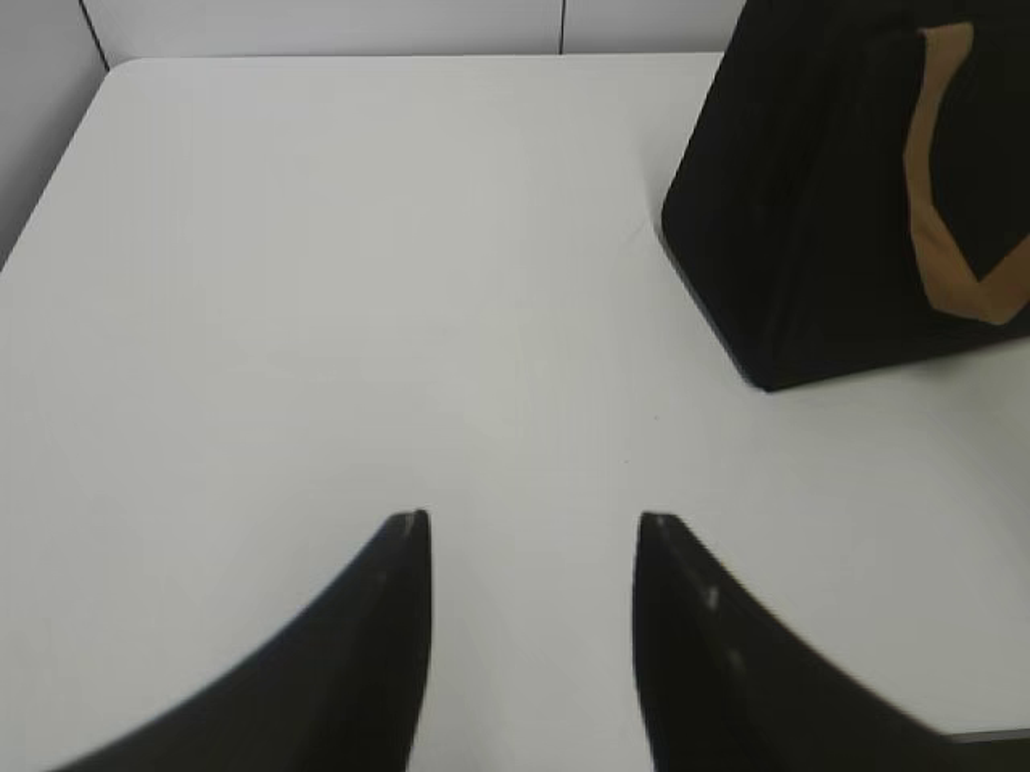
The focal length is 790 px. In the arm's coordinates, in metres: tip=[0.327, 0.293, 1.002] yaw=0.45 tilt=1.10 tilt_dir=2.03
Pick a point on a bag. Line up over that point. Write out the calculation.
Bag: at (837, 193)
Going straight down, the gripper lands: below the image
Error right in the image ≈ 0.145 m
Error up in the image ≈ 0.258 m
Image right, in the arm's axes = (cos(yaw), sin(yaw)) = (cos(0.45), sin(0.45)) = (0.900, 0.435)
Image up, in the arm's axes = (-sin(yaw), cos(yaw)) = (-0.435, 0.900)
Move = error right * image right + error up * image up = 0.145 * (0.900, 0.435) + 0.258 * (-0.435, 0.900) = (0.018, 0.295) m
New position = tip + move = (0.327, 0.293) + (0.018, 0.295) = (0.345, 0.588) m
Length of the move = sqrt(0.018^2 + 0.295^2) = 0.296 m
Lined up to begin with (within 0.02 m)? 0.296 >= 0.02, so no
